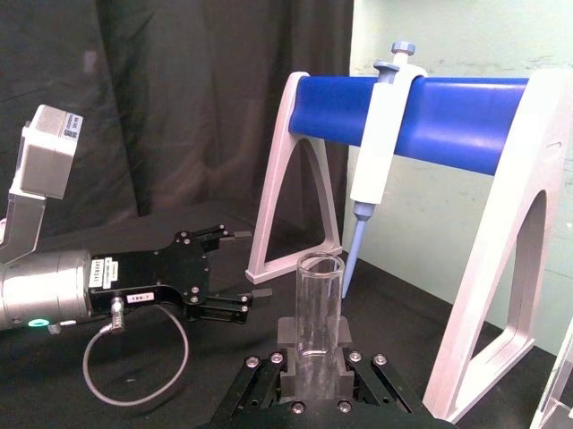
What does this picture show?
It shows a robot lab setup with a clear tube held in your gripper, a pipette hanging on a stand and a second robot arm on the left.
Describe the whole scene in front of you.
A clear, open-topped cylindrical vessel stands upright at the front, held between your gripper's jaws. Behind it, a white and blue pipette hangs on a stand with a blue crossbar and pale A-shaped legs, while another robot arm with a black gripper reaches in from the left. The table is covered in black, with a dark curtain and a pale wall behind.
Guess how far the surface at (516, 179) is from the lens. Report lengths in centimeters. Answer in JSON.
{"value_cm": 23.5}
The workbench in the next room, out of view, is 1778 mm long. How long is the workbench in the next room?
The workbench in the next room is 1778 mm long.
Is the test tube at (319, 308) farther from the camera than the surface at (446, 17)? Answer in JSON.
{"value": false}
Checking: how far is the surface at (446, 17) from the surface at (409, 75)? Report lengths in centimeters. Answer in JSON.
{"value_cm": 46.2}
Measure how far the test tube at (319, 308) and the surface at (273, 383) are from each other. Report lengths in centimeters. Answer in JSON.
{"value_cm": 3.2}
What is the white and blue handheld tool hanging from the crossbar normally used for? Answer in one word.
Pipetting
